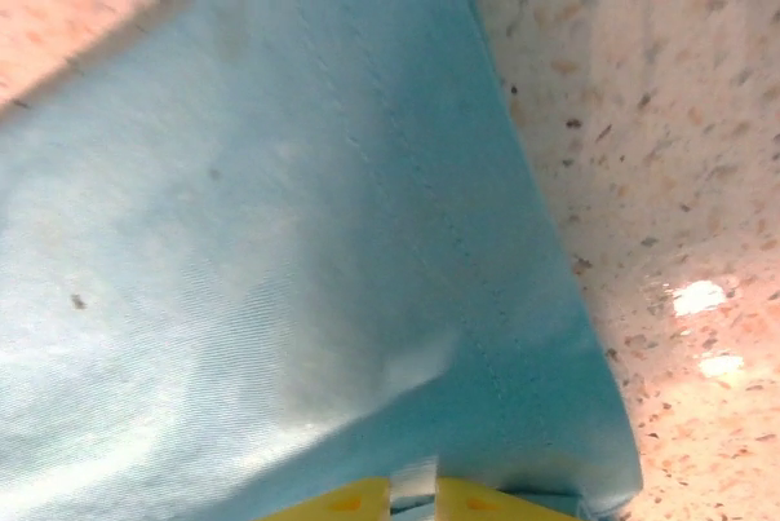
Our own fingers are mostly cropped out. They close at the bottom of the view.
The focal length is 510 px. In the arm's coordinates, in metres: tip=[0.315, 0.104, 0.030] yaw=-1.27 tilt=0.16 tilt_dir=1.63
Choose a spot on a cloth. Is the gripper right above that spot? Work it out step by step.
Cloth: pixel (248, 257)
Where the gripper would land: (420, 463)
Gap right in the picture ≈ -0.032 m
Gap up in the picture ≈ 0.041 m
Picture right, in the arm's axes = (cos(yaw), sin(yaw)) = (cos(-1.27), sin(-1.27)) = (0.296, -0.955)
Picture up, in the arm's axes = (-sin(yaw), cos(yaw)) = (0.955, 0.296)
Move = gap right * picture right + gap up * picture up = -0.032 * (0.296, -0.955) + 0.041 * (0.955, 0.296) = (0.030, 0.043) m
New position = tip + move = (0.315, 0.104) + (0.030, 0.043) = (0.345, 0.147) m
Distance to move = sqrt(0.030^2 + 0.043^2) = 0.052 m
Lined up (within 0.02 m)? 0.052 >= 0.02, so no
